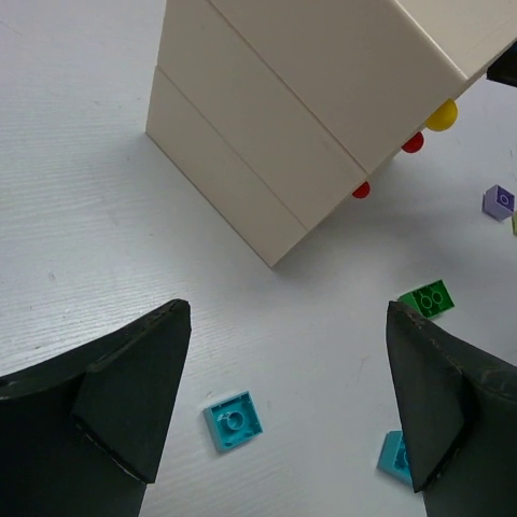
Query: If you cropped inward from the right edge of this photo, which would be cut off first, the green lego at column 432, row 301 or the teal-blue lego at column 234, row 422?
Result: the green lego
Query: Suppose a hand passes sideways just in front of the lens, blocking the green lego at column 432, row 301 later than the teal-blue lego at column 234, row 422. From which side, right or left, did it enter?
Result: left
